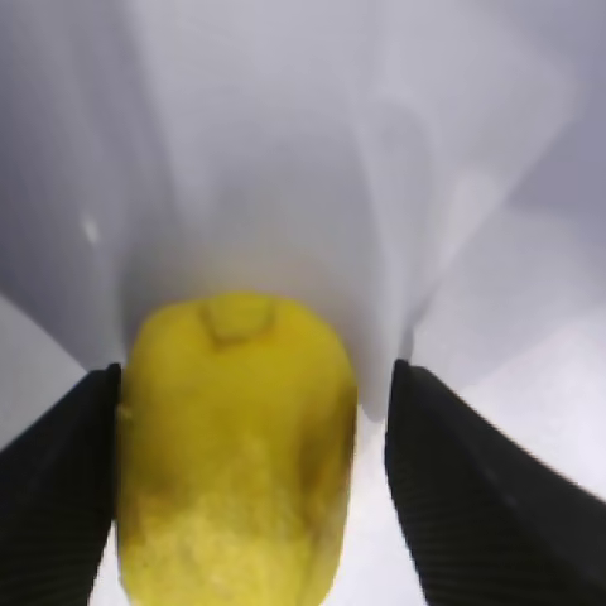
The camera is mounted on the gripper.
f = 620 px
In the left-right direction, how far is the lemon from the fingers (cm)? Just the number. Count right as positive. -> -0.3
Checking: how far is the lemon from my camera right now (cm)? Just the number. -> 10.3
